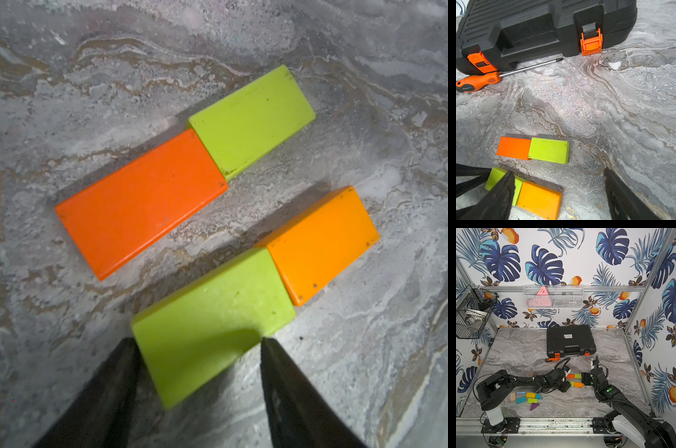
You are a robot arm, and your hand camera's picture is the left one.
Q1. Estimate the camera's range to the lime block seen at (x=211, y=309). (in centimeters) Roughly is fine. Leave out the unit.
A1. 9

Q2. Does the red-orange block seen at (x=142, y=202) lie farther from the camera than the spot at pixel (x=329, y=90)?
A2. No

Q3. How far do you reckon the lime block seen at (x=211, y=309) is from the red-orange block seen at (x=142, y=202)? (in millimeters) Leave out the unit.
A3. 44

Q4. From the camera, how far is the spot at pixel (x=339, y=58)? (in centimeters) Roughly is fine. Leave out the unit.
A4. 15

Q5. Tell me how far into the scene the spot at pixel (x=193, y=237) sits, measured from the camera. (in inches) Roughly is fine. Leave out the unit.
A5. 4

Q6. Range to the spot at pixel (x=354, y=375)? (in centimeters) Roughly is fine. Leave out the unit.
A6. 13

